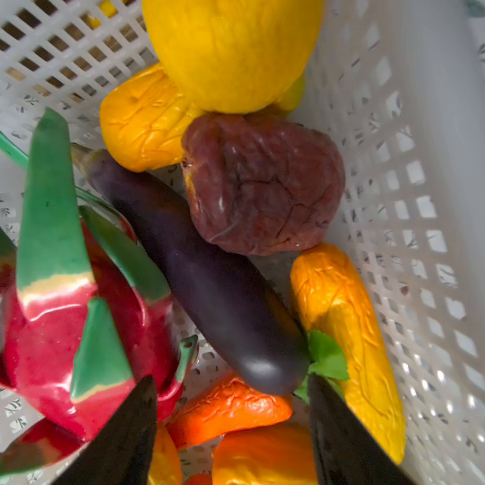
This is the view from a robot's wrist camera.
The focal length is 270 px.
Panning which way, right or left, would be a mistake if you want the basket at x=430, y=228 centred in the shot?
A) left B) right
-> A) left
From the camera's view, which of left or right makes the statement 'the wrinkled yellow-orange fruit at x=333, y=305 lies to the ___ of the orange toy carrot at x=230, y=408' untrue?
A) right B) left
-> B) left
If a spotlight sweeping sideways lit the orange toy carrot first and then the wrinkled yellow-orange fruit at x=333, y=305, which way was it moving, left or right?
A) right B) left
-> A) right
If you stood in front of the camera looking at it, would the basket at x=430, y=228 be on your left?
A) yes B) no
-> A) yes
